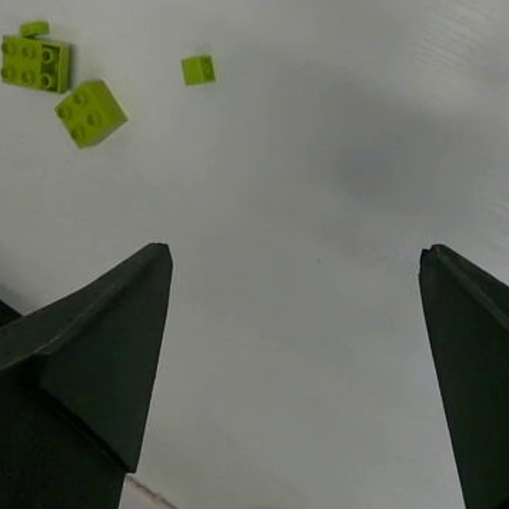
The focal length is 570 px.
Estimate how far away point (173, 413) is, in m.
0.401
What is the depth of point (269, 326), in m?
0.363
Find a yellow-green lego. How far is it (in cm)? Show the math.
Position in the image: (89, 113)
Endpoints: (66, 128), (113, 98)
Span in the image = sqrt((113 - 66)**2 + (128 - 98)**2) = 56 px
Physical span ~ 3.6 cm
Distance from the camera = focal length * physical span / span in the image = 570 * 3.6 / 56 = 36.6 cm
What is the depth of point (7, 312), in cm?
42.5
